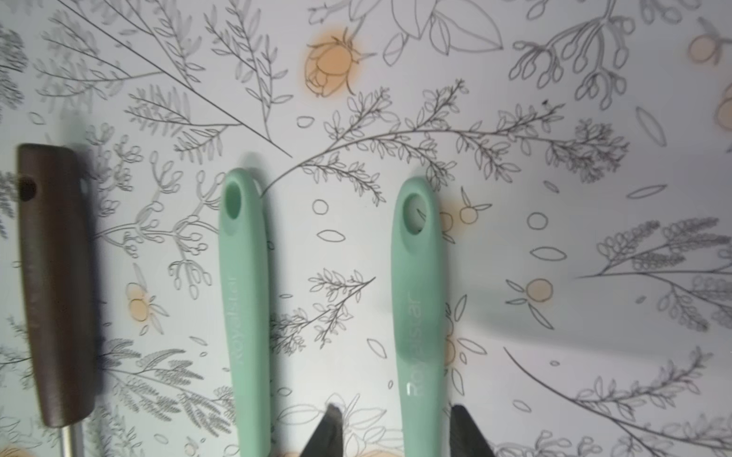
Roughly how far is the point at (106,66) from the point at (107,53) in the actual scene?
5mm
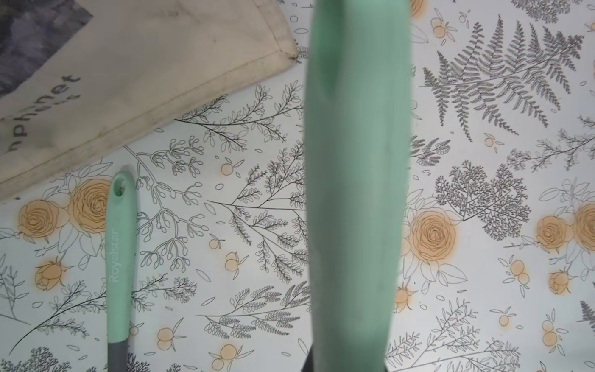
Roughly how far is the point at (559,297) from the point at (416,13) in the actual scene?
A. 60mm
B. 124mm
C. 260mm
C.
